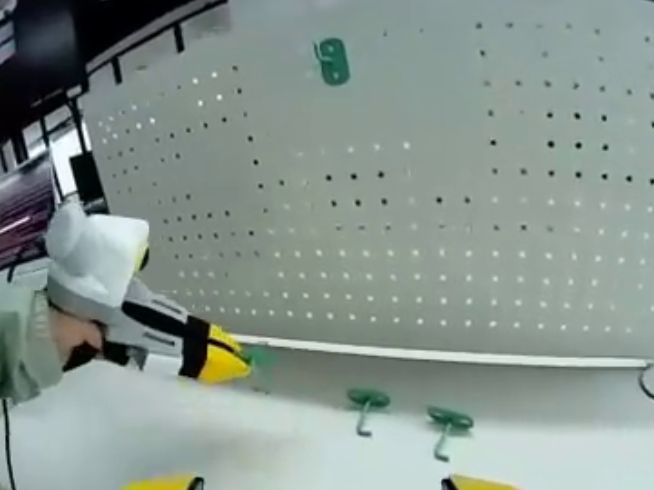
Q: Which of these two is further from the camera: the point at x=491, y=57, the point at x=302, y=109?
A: point at x=302, y=109
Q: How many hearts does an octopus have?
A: An octopus has three hearts.
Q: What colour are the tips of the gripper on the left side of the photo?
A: Yellow
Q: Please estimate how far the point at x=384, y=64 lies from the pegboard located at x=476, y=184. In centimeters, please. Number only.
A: 13.0
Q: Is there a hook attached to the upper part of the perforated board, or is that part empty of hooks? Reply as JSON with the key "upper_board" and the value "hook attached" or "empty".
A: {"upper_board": "hook attached"}
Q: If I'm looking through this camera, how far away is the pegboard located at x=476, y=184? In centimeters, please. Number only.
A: 31.7
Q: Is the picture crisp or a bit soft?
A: A bit soft and blurry
